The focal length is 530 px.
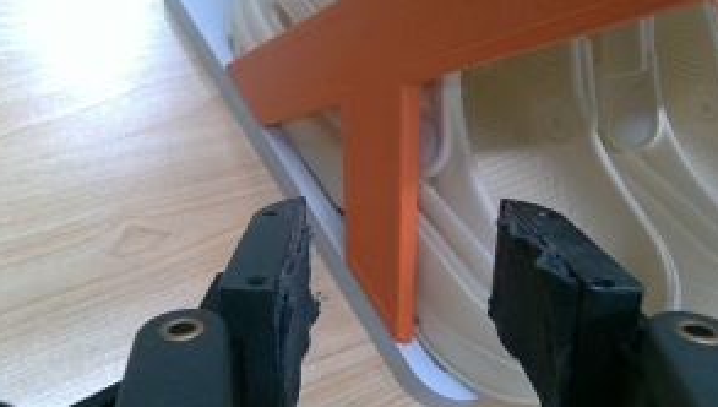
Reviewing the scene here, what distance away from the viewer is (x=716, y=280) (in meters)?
0.223

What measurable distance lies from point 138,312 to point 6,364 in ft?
0.130

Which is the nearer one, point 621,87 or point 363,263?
point 363,263

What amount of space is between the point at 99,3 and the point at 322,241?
16.2cm

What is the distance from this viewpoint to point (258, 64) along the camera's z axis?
0.709 feet

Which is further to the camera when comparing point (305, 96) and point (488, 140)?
point (488, 140)

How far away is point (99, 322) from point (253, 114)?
10.6cm

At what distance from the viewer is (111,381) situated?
0.159 metres

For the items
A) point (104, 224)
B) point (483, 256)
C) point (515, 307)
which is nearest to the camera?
point (515, 307)

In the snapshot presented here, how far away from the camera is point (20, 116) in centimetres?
20.4

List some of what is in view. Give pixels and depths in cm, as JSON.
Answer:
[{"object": "orange cross brace", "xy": [408, 52], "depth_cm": 14.9}]

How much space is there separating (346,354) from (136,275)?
80 mm

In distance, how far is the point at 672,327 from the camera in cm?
6.9

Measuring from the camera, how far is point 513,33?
123 mm

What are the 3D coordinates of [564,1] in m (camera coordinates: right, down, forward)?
(0.042, -0.041, 0.112)

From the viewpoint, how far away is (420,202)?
0.179m

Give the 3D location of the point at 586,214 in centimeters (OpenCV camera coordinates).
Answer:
(8.9, 0.5, 20.9)

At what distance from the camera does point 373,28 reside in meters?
0.157
